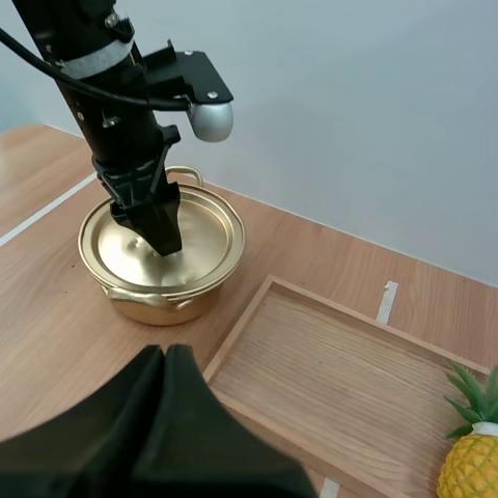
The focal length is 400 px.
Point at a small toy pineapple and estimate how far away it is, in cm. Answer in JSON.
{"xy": [485, 466], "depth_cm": 27.5}
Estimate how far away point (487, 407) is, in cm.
31.2
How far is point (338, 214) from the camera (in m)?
0.534
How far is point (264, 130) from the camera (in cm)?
51.3
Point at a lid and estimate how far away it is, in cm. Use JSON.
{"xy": [118, 256], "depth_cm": 39.5}
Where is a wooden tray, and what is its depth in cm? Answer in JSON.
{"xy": [344, 391], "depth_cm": 36.9}
